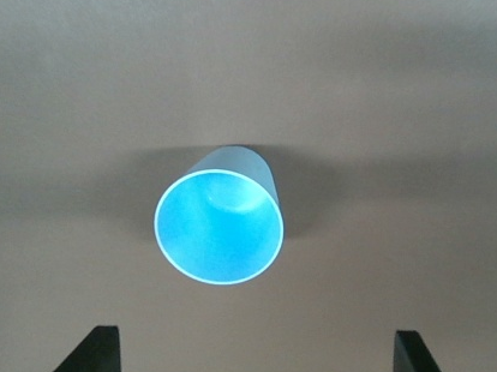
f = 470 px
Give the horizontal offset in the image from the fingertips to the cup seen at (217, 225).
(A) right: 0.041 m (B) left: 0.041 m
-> B
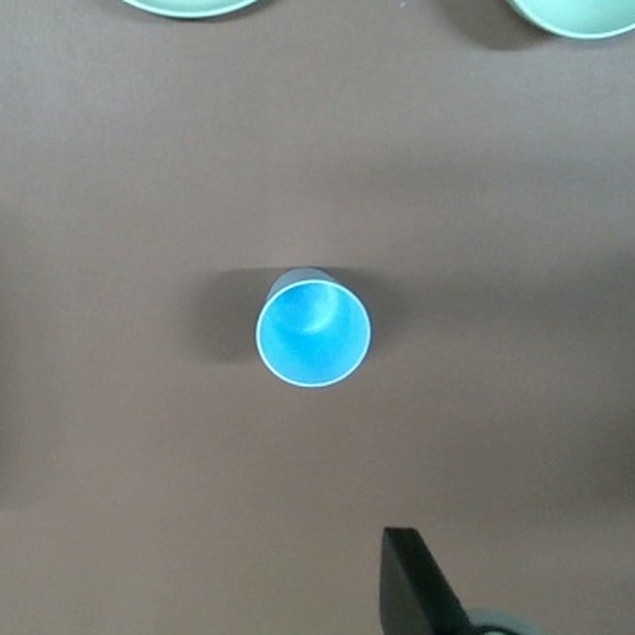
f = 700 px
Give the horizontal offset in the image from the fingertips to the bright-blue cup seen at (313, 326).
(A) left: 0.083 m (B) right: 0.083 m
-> B
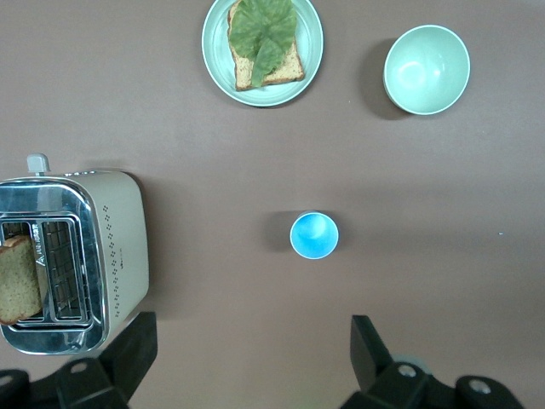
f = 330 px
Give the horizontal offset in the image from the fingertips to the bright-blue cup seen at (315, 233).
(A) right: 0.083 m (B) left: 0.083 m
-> A
